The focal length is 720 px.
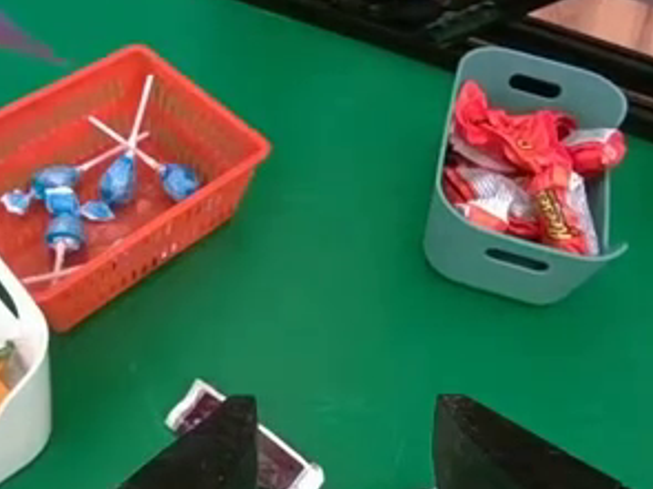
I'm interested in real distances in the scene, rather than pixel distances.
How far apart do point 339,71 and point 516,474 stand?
0.474 m

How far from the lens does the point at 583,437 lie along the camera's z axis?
1.242 ft

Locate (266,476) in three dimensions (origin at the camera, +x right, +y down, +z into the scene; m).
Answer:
(-0.028, 0.107, 0.321)

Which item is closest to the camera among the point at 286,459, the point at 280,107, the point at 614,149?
the point at 286,459

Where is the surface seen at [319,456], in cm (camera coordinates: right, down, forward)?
(-0.4, 10.4, 34.4)

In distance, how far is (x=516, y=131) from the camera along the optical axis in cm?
44.6

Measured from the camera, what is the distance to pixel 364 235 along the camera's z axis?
1.431 ft

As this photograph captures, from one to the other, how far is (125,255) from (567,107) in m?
0.299

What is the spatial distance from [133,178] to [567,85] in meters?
0.278

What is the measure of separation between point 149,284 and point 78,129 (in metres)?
0.102

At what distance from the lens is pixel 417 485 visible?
1.131 feet

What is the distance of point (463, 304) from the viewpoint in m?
0.418

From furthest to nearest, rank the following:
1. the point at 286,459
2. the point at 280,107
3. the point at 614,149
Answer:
the point at 280,107 → the point at 614,149 → the point at 286,459

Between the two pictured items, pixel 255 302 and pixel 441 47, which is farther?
pixel 441 47

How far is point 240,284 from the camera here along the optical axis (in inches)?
15.67

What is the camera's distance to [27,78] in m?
0.469

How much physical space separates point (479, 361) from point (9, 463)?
0.245 metres

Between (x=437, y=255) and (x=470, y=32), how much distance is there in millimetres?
193

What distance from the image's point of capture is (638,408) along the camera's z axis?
0.397 m

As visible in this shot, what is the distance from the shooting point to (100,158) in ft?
1.370

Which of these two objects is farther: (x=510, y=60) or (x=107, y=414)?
(x=510, y=60)

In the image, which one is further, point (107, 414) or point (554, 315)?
point (554, 315)

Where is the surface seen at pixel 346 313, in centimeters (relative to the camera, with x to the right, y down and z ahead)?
(1.0, 3.9, 39.9)
